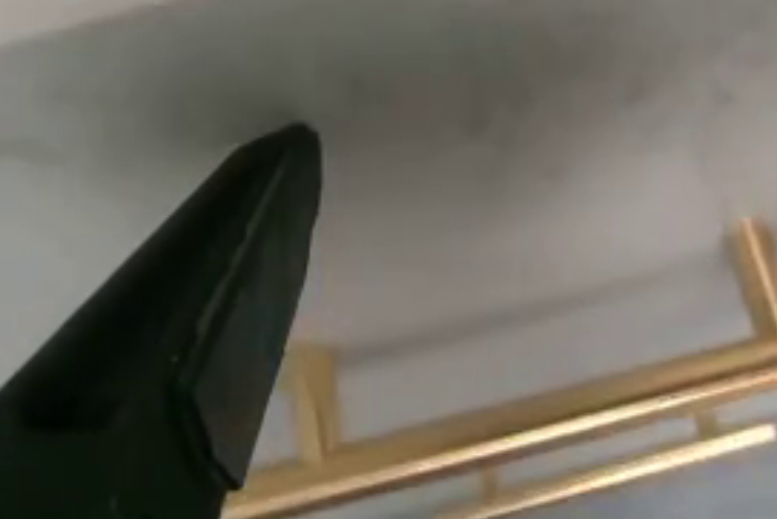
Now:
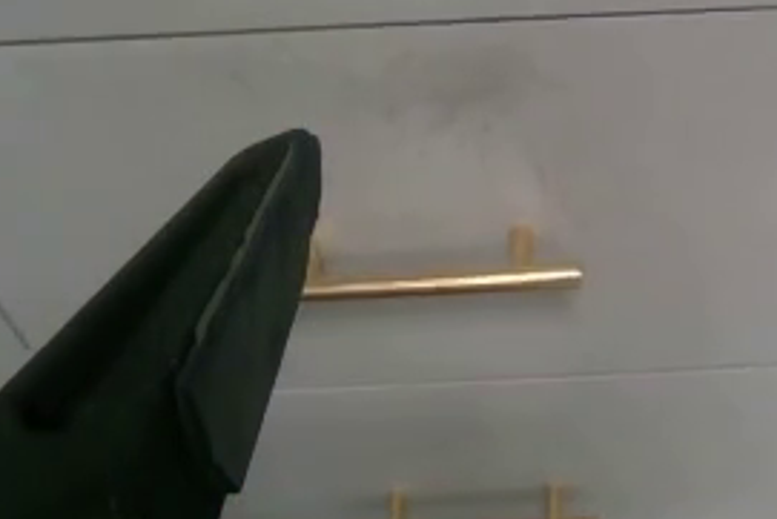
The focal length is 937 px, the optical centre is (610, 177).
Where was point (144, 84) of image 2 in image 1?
out of view
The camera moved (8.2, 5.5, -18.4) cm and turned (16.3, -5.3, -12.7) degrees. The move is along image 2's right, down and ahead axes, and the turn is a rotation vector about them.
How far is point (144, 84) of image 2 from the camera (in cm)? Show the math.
Match in image 1: out of view, so can't triangulate
Estimated depth ≈ 32.0 cm
